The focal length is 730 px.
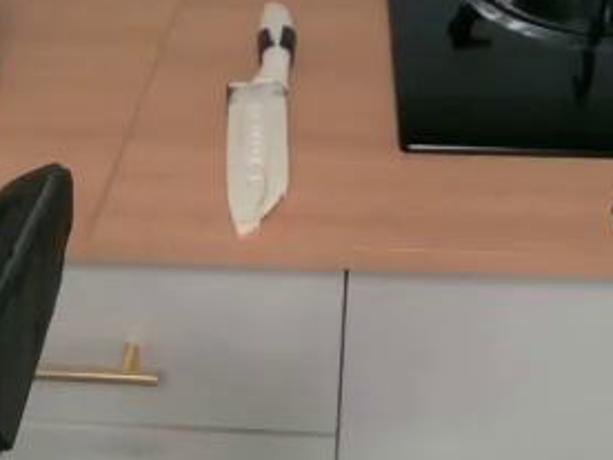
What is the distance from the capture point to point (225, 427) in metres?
0.619

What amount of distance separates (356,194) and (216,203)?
9.0 centimetres

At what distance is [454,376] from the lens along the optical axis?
1.810 feet

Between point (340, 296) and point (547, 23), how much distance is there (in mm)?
319

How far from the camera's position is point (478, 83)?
1.855 ft

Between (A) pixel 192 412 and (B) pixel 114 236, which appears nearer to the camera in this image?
(B) pixel 114 236

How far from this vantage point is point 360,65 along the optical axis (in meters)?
0.587

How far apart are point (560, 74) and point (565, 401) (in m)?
0.256

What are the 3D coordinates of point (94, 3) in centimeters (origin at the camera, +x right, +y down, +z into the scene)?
(-19.8, -21.0, 66.5)

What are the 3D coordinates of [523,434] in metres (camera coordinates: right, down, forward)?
(0.180, 0.171, 0.615)

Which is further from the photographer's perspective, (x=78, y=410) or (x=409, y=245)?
(x=78, y=410)

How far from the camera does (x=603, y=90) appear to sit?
559 mm

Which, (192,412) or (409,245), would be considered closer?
(409,245)

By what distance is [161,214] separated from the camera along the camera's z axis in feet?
1.499

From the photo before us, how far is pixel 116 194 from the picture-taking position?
46.9 cm

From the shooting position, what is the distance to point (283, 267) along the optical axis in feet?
1.453

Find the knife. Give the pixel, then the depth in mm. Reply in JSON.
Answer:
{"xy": [260, 143], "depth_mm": 488}

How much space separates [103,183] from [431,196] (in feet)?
0.707
